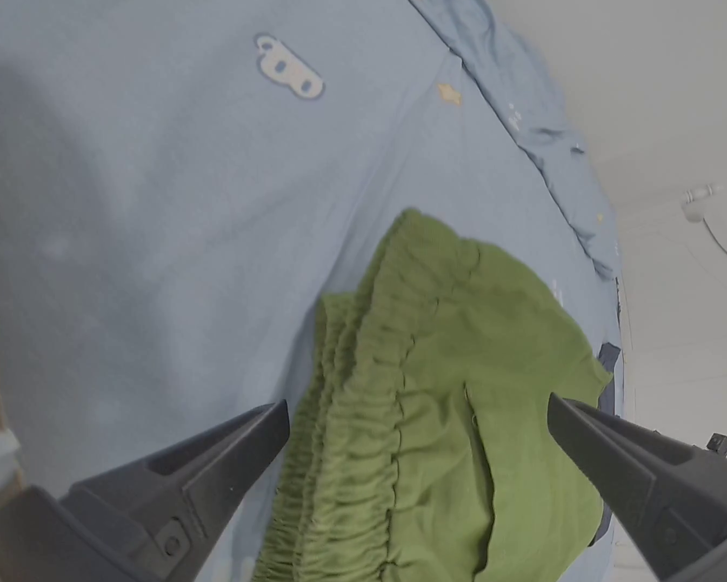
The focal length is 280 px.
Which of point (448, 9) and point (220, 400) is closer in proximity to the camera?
point (220, 400)

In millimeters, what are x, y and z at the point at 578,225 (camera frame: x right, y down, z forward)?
(460, -138, 483)

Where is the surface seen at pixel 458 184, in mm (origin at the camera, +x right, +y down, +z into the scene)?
(80, -93, 222)

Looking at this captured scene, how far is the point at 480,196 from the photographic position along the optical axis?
0.798 feet

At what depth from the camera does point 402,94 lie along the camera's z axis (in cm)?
19.7

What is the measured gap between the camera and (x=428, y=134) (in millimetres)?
209

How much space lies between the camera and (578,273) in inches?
17.91

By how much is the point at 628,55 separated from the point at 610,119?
37.9 cm

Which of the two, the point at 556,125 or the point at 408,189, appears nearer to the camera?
the point at 408,189

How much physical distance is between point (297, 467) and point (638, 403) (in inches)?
43.01

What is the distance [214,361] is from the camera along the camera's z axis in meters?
0.100

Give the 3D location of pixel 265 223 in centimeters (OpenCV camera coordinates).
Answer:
(-4.3, -2.9, 12.0)

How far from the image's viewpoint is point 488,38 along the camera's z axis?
0.946ft

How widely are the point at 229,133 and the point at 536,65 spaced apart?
2.155ft

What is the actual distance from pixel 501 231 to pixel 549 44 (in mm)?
1326

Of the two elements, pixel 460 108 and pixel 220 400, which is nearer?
pixel 220 400

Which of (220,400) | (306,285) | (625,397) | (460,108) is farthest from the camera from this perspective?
(625,397)

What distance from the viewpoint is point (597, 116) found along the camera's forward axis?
95.0 centimetres

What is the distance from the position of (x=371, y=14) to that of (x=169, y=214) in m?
0.261

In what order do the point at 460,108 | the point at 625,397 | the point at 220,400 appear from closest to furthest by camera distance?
the point at 220,400 → the point at 460,108 → the point at 625,397

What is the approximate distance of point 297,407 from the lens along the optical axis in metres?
0.113

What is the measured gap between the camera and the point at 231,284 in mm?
108

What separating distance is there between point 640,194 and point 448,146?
137.7 cm
